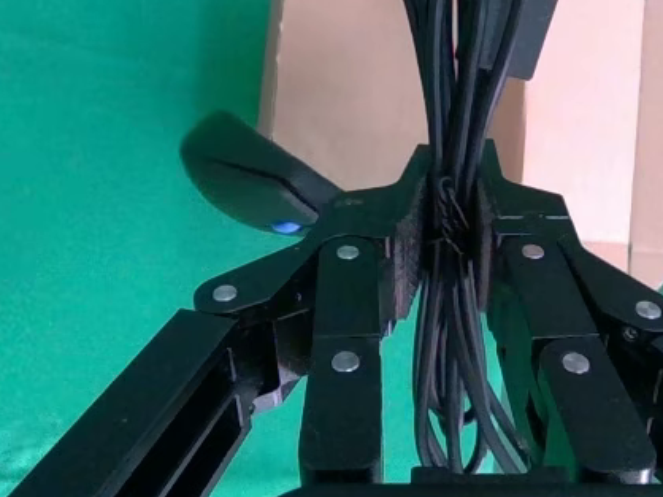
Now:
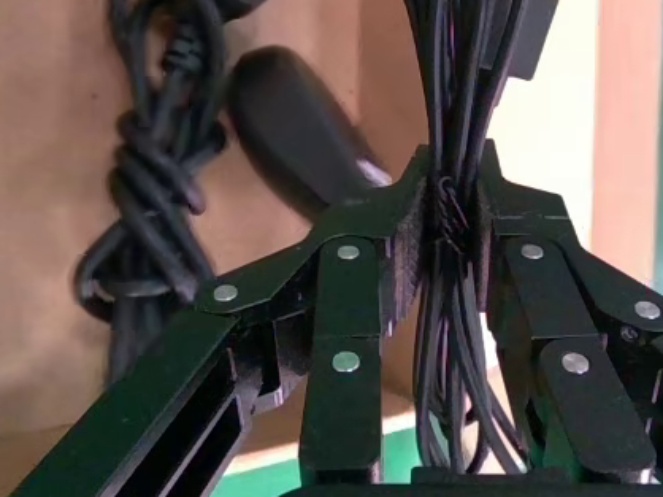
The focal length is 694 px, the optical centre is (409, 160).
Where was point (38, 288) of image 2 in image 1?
[314, 146]
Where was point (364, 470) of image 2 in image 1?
on the gripper
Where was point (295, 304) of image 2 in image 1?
on the gripper
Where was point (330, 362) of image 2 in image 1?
on the gripper
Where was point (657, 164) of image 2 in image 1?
out of view
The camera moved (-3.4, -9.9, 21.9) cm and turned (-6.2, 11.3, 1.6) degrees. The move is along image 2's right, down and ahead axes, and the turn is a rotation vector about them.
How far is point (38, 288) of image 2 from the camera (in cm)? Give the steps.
In image 1: (314, 146)
Lens distortion: small
With the camera's turn undone = (314, 146) rotated by (6.2, -11.3, -1.6) degrees = (166, 72)
Disparity in y = 72 - 288 = -216 px
Pixels from centre = 72 - 160 = -88 px
Depth = (focal length × move down - pixels from centre × move ahead) / disparity = (694 × (-9.9) - (-88) × 21.9) / (-216) = (-6870.6 - (-1927.2)) / (-216) = -4943.4 / (-216) = 22.9 cm
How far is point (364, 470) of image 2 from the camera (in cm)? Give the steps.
In image 1: it moves with the camera, so can't triangulate
Depth by eye ≈ 7.4 cm
